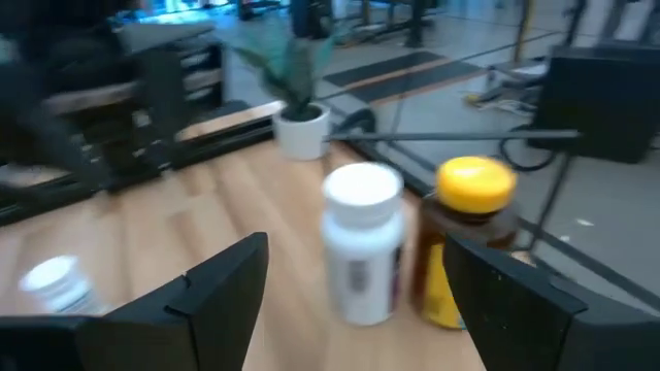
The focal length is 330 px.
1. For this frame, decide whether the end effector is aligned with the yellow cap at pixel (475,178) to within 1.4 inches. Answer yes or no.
No
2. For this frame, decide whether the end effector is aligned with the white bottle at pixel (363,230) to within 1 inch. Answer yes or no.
No
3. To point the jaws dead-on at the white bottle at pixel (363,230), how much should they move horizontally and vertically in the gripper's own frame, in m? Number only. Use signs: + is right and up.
0.014, -0.053
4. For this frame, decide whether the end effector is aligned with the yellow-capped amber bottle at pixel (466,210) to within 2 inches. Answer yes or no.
No
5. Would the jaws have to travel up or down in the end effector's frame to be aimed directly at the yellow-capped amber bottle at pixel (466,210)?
down
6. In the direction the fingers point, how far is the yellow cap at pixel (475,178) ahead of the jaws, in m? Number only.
0.110
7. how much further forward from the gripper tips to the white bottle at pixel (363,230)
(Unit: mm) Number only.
110
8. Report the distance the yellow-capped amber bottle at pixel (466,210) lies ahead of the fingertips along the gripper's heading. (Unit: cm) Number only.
10.3
